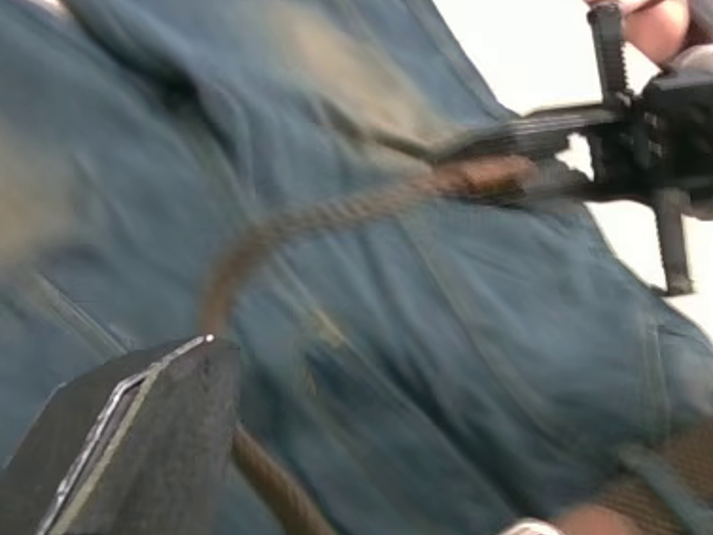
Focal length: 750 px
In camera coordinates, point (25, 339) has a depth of 282 millimetres.
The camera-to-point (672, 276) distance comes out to 314 millimetres.
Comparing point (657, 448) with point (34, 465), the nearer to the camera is point (34, 465).
